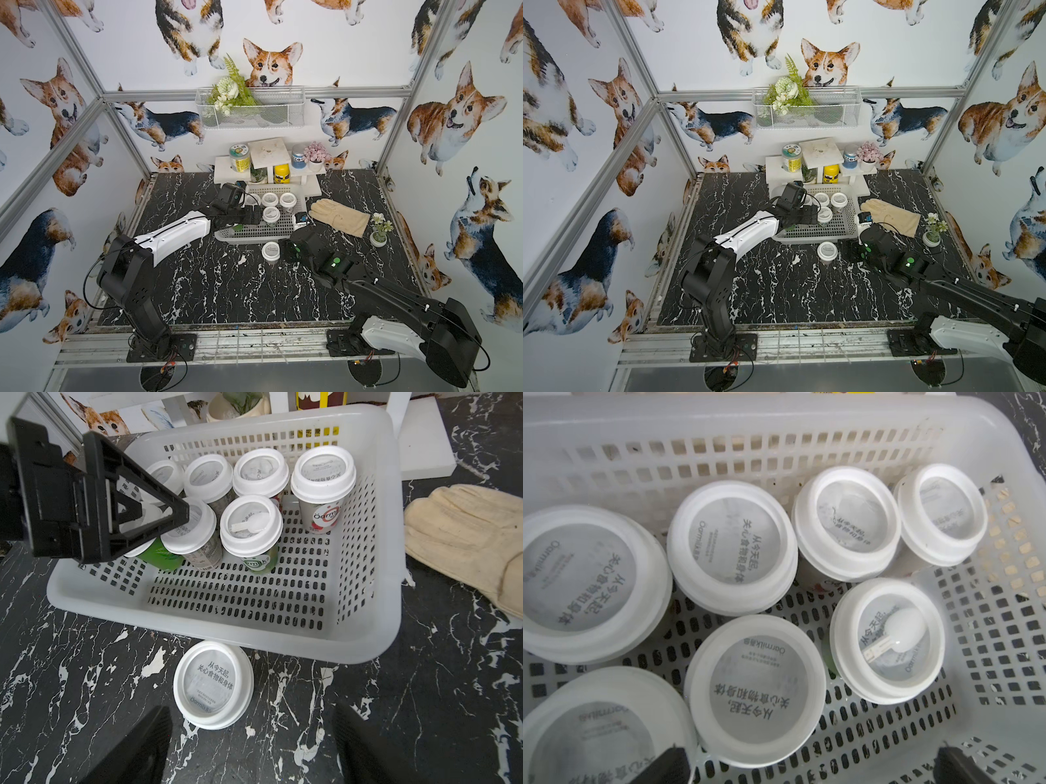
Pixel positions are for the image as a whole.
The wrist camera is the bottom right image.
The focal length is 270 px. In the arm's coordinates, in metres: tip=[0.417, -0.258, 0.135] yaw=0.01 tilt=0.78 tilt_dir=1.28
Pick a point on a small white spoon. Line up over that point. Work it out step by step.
Small white spoon: at (902, 631)
Spot straight below the gripper: (791, 741)
Error right in the picture ≈ 0.069 m
Error up in the picture ≈ 0.054 m
Picture right, in the arm's axes = (cos(yaw), sin(yaw)) = (cos(0.01), sin(0.01)) = (1.000, 0.010)
Picture up, in the arm's axes = (-sin(yaw), cos(yaw)) = (-0.010, 1.000)
Move = error right × picture right + error up × picture up = 0.069 × (1.000, 0.010) + 0.054 × (-0.010, 1.000) = (0.068, 0.055) m
Target = tip + move = (0.417, -0.258) + (0.068, 0.055) = (0.485, -0.203) m
Length of the move = √(0.068² + 0.055²) = 0.087 m
Already lined up (within 0.02 m)? 0.087 ≥ 0.02, so no
